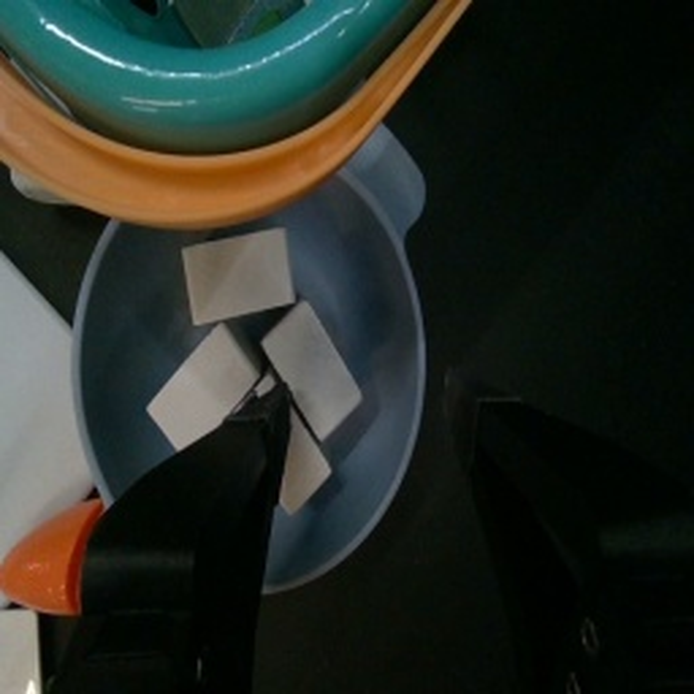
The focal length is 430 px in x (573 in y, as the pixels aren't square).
From the viewpoint, point (310, 592) is farther than point (323, 291) by approximately two centimetres.
distance from point (532, 383) to point (69, 215) is roughly fourteen centimetres
In the real scene, point (310, 592) and point (475, 361) are separated by eight centimetres, point to point.
Point (475, 361) lies at roughly fourteen centimetres from the camera.
The camera is separated from point (532, 383) by fourteen centimetres.
The distance from the camera to point (69, 215) is twelve centimetres.
